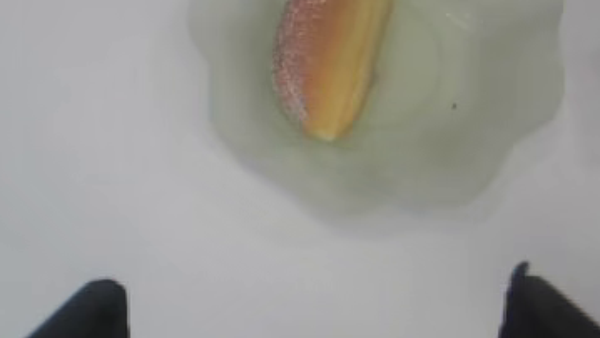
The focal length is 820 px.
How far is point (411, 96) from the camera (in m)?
0.520
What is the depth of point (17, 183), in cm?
50.7
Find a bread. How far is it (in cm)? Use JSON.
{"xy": [335, 20], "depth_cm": 47.1}
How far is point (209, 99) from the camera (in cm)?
46.0
